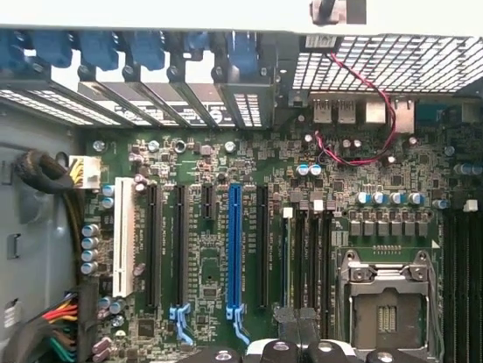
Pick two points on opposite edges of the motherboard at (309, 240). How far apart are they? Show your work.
Real span ≈ 27.5 cm
Endpoints: (83, 259), (446, 230)
Span in the image = √((446 - 83)² + (259 - 230)²) = 364 px
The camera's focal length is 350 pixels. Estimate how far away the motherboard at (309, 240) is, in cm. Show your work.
Depth = focal length × real span / span in the image = 350 × 27.5 / 364 = 26.4 cm
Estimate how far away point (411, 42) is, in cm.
15.8
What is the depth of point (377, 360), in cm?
8.6
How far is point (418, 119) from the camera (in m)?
0.268
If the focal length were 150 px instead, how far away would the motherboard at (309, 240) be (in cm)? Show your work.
Depth = focal length × real span / span in the image = 150 × 27.5 / 364 = 11.3 cm
